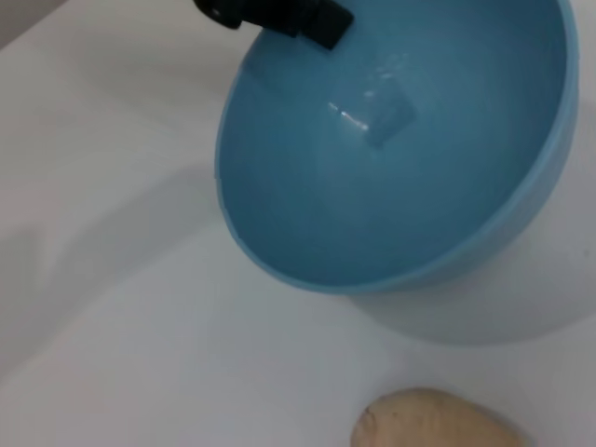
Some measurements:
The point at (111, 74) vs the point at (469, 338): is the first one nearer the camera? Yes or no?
No.
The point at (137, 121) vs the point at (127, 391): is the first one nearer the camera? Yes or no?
No.
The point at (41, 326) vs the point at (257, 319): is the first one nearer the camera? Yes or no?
No.
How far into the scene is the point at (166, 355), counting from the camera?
12.4in.
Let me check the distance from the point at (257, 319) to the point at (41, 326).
5.9in.
